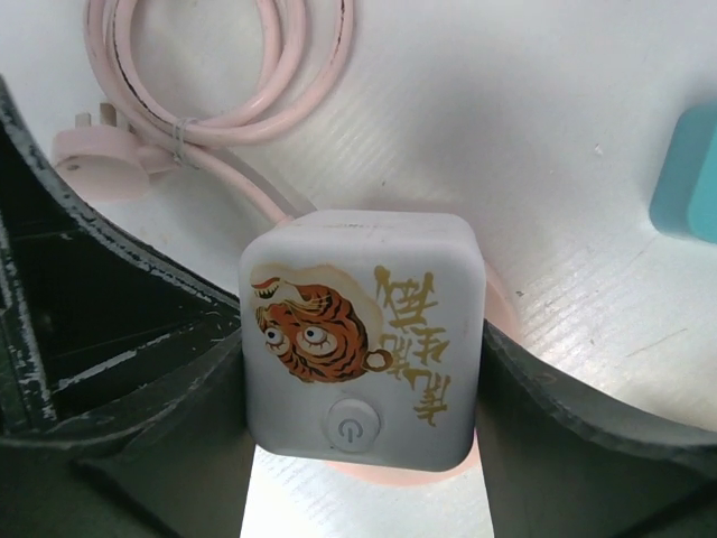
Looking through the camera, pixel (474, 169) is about 196 mm away.
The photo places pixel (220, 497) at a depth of 101 mm.
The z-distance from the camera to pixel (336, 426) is 117 mm.
